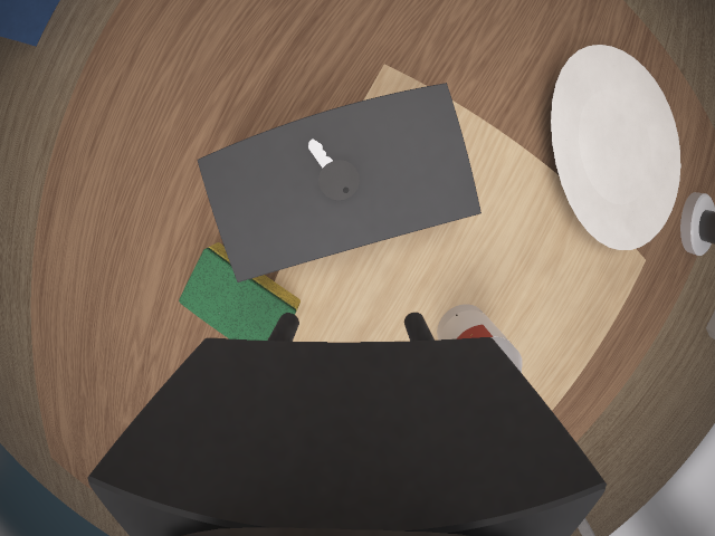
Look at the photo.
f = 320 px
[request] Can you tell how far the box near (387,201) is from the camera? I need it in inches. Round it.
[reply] 8
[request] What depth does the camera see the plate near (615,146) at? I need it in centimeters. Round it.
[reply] 24
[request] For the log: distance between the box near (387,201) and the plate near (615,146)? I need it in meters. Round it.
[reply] 0.27
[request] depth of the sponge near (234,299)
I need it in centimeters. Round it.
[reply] 26
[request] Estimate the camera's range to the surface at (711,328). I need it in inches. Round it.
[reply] 46
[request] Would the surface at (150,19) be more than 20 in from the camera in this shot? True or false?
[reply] false
